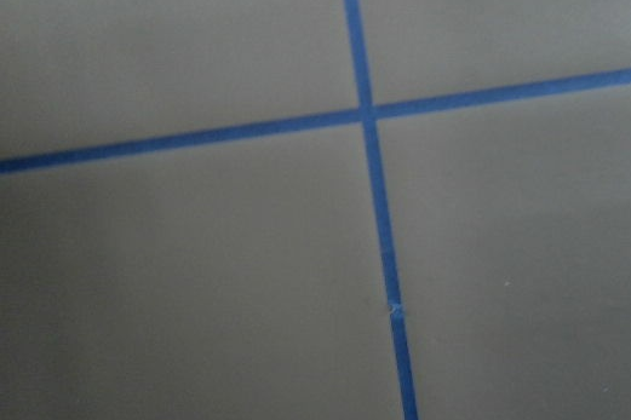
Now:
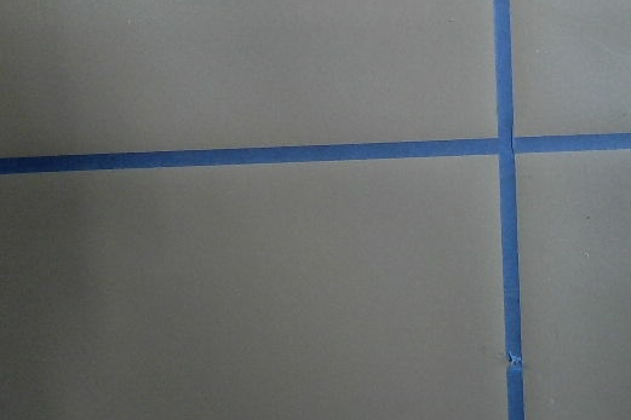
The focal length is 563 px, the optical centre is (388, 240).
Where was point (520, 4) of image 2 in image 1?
out of view
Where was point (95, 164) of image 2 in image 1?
[11, 171]
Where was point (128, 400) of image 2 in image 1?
[69, 372]
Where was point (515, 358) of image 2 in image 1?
[395, 306]
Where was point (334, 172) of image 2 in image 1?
[217, 155]
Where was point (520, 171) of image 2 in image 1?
[382, 136]
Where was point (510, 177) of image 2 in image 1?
[374, 143]
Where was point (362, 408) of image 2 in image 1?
[266, 362]
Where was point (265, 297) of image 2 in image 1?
[171, 273]
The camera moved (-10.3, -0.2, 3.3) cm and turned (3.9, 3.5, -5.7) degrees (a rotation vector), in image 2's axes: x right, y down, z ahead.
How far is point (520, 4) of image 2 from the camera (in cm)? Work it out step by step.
Same point in image 1: out of view, so can't triangulate
Depth ≈ 34.8 cm
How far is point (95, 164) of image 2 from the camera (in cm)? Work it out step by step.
Same point in image 1: (11, 171)
Lens distortion: small
Without the rotation = (11, 171) rotated by (-3.9, -3.5, 5.7) degrees = (-30, 167)
Parallax in x = -30 − 95 = -125 px
Pixels from centre = -30 − 388 = -418 px
Depth = (focal length × move right − pixels from centre × move ahead) ÷ parallax = (563 × (-10.3) − (-418) × 3.3) ÷ (-125) = (-5798.9 − (-1379.4)) ÷ (-125) = -4419.5 ÷ (-125) = 35.4 cm
